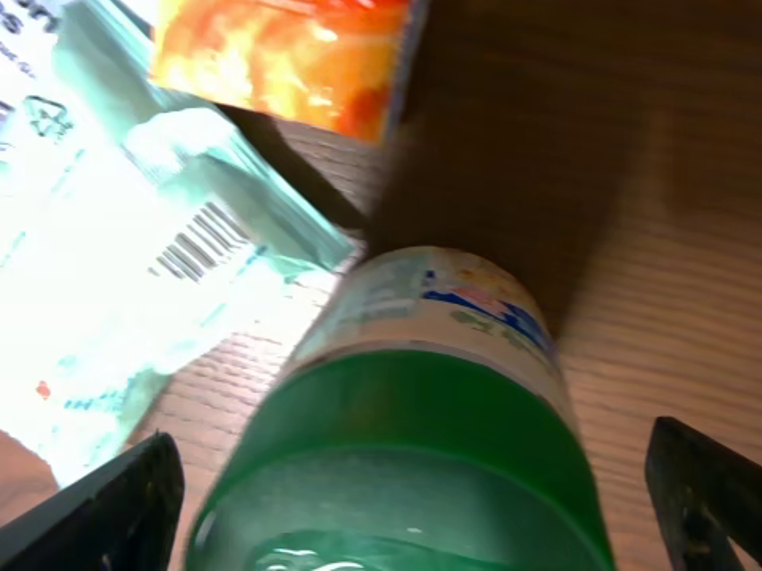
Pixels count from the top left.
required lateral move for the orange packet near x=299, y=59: left
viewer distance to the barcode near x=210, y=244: 4.8 inches
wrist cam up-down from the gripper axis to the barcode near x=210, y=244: 1.1 inches up
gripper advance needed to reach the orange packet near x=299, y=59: 1.5 inches
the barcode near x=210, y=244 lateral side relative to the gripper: left
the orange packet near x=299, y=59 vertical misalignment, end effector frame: 2.7 inches up
